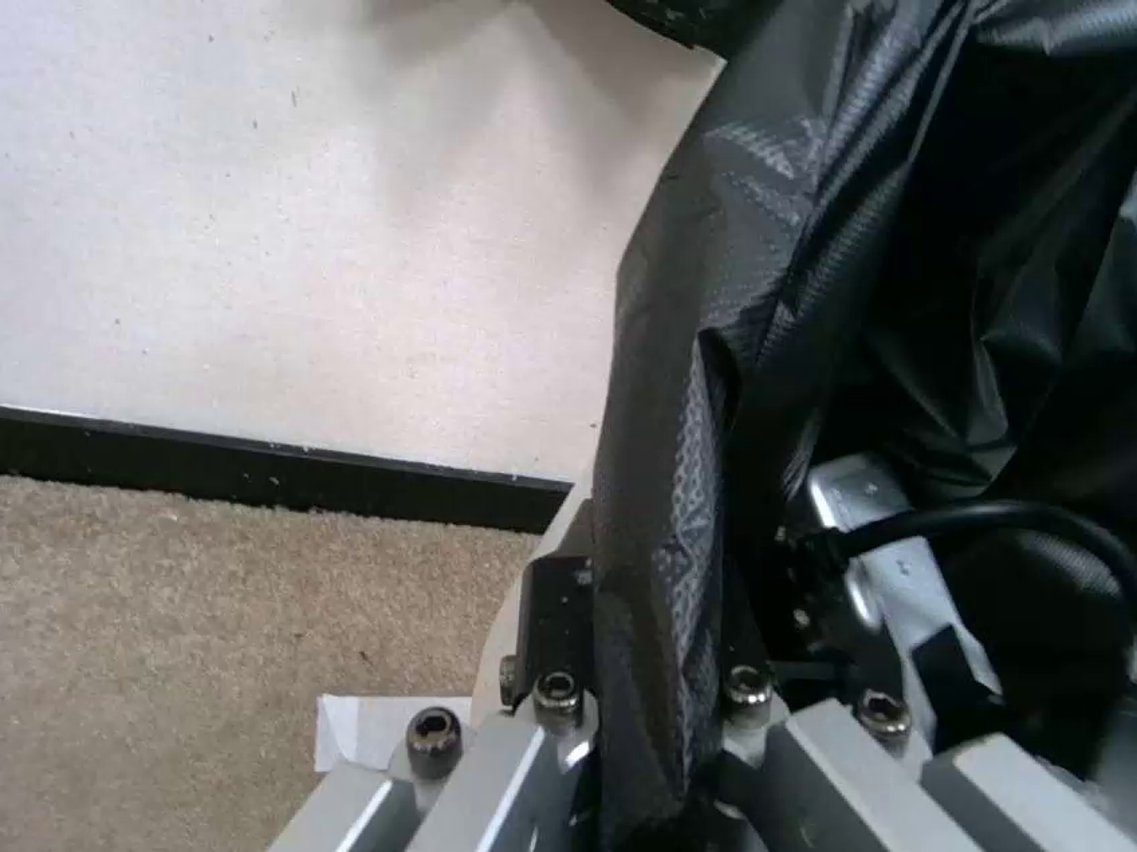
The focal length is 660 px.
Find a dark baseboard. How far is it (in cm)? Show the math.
Pixel: (193, 456)
Opposite edges: (239, 502), (247, 440)
Apparent size = √((247 - 239)² + (502 - 440)²) = 63 px
Real size ≈ 5.3 cm
Depth = focal length × real size / apparent size = 660 × 5.3 / 63 = 55.5 cm
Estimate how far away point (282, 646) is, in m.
0.540
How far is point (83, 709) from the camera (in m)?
0.465
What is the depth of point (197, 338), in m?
0.516
